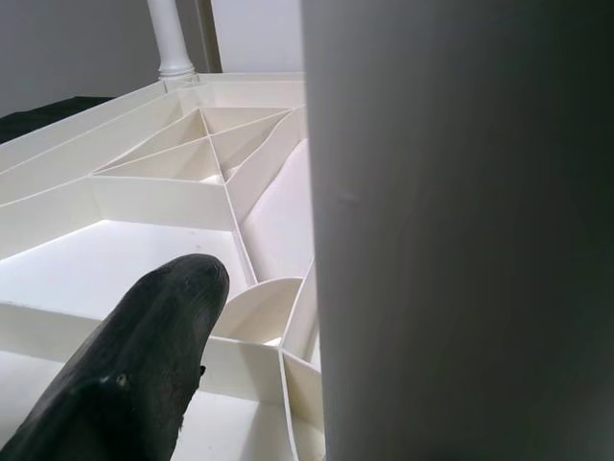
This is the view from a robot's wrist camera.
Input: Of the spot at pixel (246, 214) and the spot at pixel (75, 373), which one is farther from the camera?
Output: That would be the spot at pixel (246, 214).
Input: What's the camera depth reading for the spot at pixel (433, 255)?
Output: I'd say 2.0 inches.
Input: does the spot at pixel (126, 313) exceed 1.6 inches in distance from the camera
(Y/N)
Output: Y
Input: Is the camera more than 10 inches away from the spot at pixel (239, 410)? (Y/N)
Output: N
